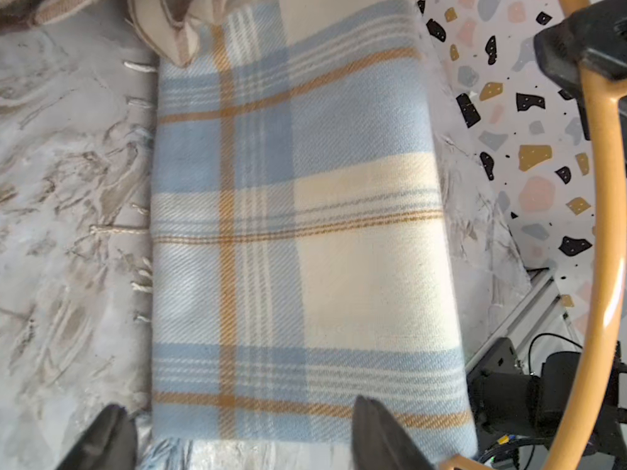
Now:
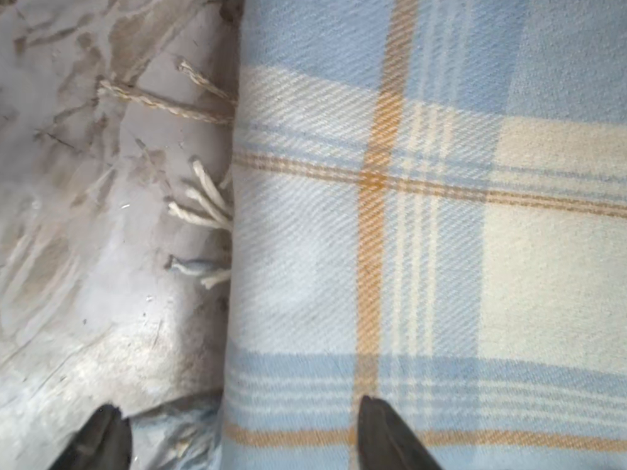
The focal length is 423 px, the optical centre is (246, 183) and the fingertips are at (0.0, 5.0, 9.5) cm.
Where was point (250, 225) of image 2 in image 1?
[156, 273]
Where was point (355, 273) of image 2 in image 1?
[219, 295]
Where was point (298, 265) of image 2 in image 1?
[180, 291]
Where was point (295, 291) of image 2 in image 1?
[180, 306]
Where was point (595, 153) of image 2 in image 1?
[344, 187]
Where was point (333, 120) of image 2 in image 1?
[197, 212]
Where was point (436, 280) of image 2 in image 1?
[271, 295]
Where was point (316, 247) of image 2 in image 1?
[193, 281]
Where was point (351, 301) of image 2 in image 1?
[216, 311]
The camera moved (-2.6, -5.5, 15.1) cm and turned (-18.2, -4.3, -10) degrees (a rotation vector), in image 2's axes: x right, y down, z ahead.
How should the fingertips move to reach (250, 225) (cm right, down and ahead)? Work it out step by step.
Same point in image 1: (156, 273)
Lens distortion: small, but non-square pixels can throw off triangulation
Depth ~ 16.0 cm
Right of the camera = (x - centre x) * depth / focal length = (250 - 246) * 16.0 / 423 = 0.2 cm
Down from the camera = (y - centre y) * depth / focal length = (225 - 183) * 16.0 / 423 = 1.6 cm
Offset = (right, down, depth) - fingertips = (0.2, 1.6, 16.0) - (0.0, 5.0, 9.5) = (0.2, -3.4, 6.5) cm
Between the fingers? no
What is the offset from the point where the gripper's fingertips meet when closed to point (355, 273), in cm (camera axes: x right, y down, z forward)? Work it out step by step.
Same point in image 1: (219, 295)
Lens distortion: small
Corrected for the turn = (219, 295) rotated by (18.2, 4.3, 10) degrees = (244, 155)
Shift in y = 155 - 273 = -118 px
Pixels from centre = 155 - 183 = -28 px
Depth = (focal length * move down - pixels from centre * move ahead) / shift = (423 * (-5.5) - (-28) * 15.1) / (-118) = (-2326.5 - (-422.8)) / (-118) = -1903.7 / (-118) = 16.1 cm
Right of the camera ~ 4.2 cm
Down from the camera ~ 3.2 cm
Offset = (right, down, depth) - fingertips = (4.2, 3.2, 16.1) - (0.0, 5.0, 9.5) = (4.2, -1.8, 6.6) cm
Between the fingers? no
